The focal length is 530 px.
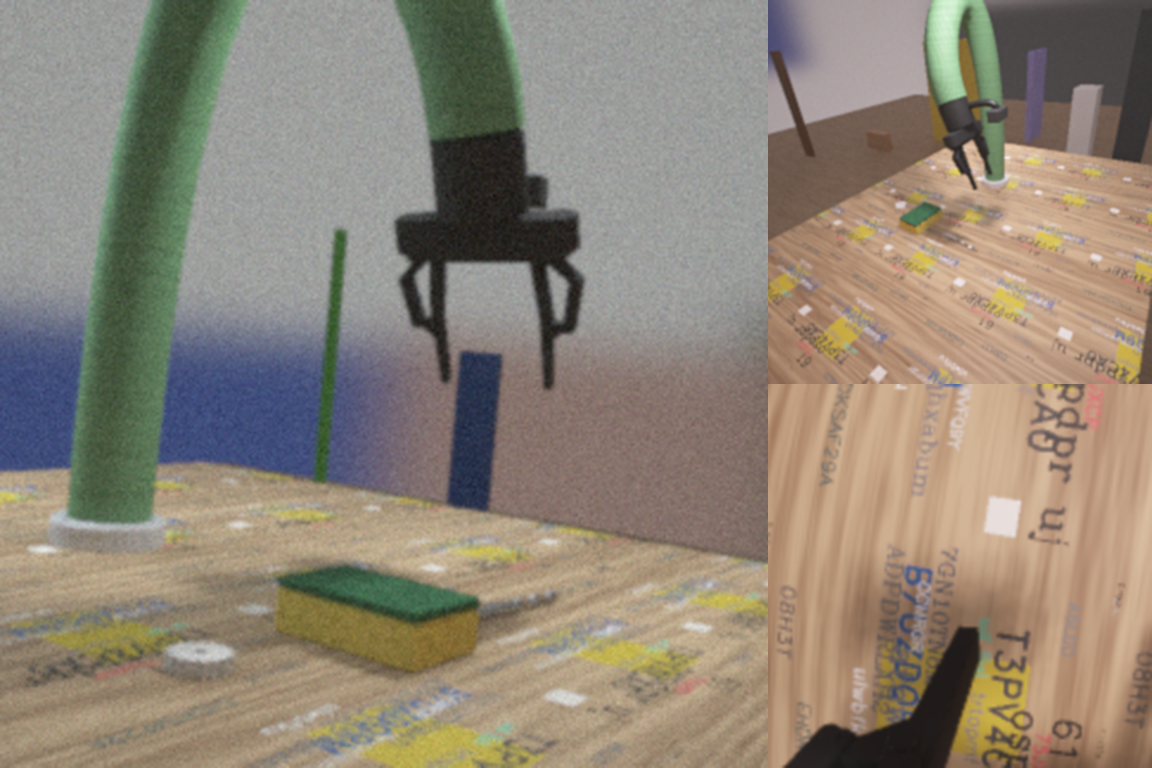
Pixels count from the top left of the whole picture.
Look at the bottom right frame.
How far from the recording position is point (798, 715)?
32.3 cm

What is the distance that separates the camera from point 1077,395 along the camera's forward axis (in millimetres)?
271

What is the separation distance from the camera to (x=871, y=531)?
30.2 centimetres

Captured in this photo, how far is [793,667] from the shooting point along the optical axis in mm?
321

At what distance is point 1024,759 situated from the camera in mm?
294
